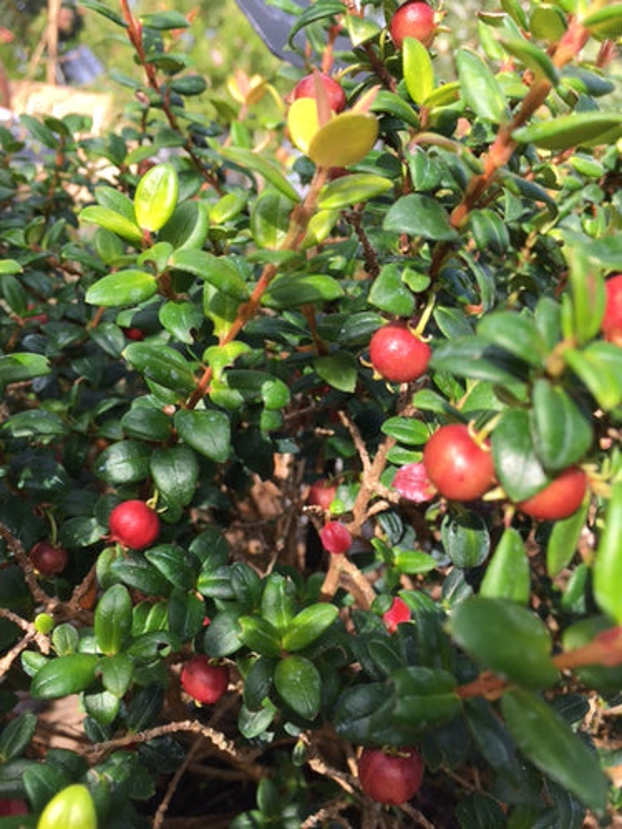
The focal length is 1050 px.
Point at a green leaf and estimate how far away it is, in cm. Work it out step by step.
Position in the image: (554, 746)
Endpoints: (505, 693), (606, 803)
Apparent size = √((606 - 505)² + (803 - 693)²) = 149 px
True size ≈ 1.7 cm
Depth = focal length · true size / apparent size = 1050 · 1.7 / 149 = 12.0 cm
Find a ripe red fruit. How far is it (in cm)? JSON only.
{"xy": [458, 463], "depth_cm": 13.2}
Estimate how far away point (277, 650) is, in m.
0.166
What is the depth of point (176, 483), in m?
0.172
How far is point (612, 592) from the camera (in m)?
0.113
